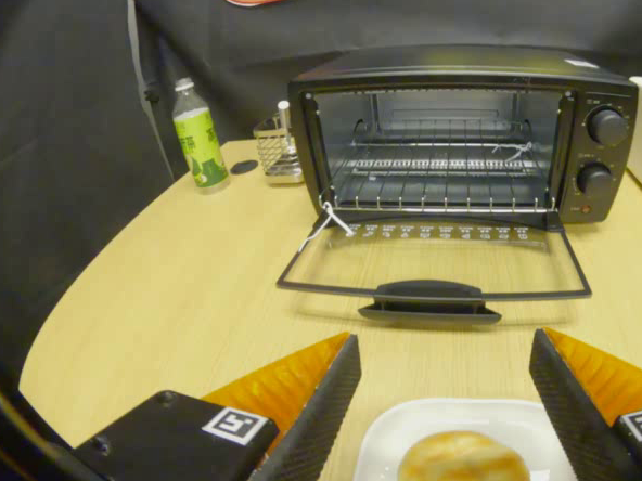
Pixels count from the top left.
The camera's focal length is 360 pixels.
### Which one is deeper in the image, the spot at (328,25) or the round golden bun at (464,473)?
The spot at (328,25) is further.

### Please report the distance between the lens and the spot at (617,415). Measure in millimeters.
I'd estimate 60 mm.

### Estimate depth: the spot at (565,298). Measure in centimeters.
Its depth is about 22.6 cm.

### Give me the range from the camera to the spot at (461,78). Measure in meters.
Estimated at 0.250 m.

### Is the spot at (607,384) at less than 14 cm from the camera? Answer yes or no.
Yes

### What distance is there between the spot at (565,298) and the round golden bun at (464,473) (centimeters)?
approx 17.6 cm

